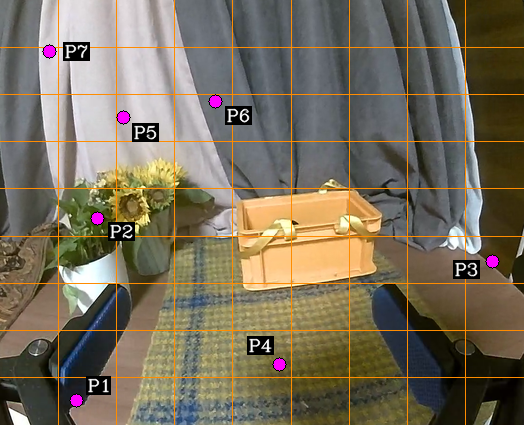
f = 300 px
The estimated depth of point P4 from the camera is forty centimetres.
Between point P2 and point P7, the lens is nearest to point P2.
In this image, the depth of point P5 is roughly sixty-eight centimetres.
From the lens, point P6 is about seventy centimetres away.
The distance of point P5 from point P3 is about one hundred one centimetres.
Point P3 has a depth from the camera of fifty-six centimetres.
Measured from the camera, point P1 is six centimetres away.
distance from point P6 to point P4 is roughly sixty centimetres
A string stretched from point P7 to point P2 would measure fifty-seven centimetres.
